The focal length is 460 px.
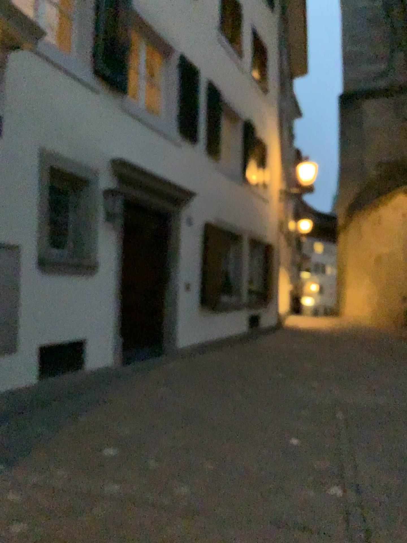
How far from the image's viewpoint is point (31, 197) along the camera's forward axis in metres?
4.54

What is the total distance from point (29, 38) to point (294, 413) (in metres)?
4.04

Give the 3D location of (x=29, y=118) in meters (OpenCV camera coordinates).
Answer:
(-1.68, -1.43, 4.50)

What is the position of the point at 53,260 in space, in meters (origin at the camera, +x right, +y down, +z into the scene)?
(-1.57, -0.05, 4.87)

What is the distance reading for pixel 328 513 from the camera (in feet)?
9.08

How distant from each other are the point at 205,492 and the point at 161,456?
24.4 inches

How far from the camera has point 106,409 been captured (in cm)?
450

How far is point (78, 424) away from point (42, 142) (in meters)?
2.75

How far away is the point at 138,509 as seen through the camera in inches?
106

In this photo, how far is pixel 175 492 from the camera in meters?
2.93

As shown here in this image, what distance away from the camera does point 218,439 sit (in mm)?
3898

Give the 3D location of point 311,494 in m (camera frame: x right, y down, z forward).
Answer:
(0.71, 1.48, 3.00)

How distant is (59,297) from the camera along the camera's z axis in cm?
496

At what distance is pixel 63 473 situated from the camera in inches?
123

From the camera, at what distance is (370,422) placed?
451cm
